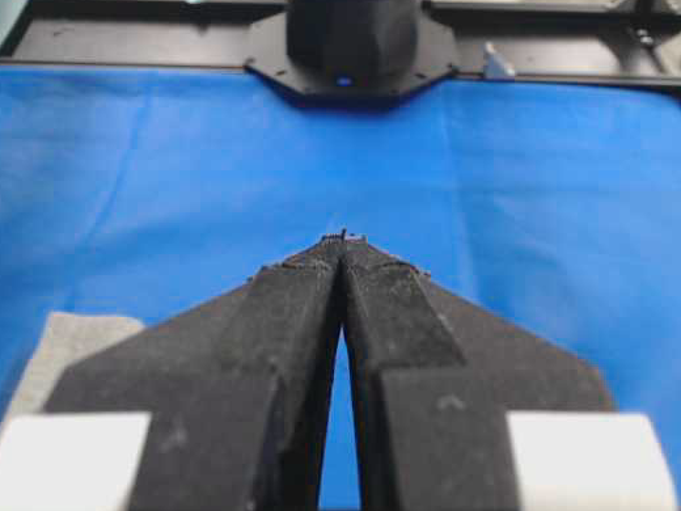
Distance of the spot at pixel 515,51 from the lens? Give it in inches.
35.1 inches.
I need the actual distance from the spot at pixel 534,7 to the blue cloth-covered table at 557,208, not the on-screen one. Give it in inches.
15.5 inches.
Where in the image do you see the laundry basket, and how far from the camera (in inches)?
Not in frame.
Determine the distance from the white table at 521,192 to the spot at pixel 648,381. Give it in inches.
Not in frame.
